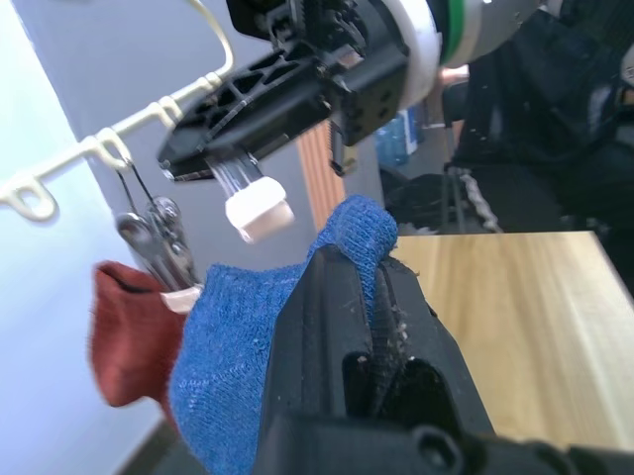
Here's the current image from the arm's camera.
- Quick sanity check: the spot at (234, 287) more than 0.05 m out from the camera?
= yes
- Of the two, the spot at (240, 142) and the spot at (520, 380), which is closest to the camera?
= spot at (240, 142)
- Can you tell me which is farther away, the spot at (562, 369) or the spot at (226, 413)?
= spot at (562, 369)
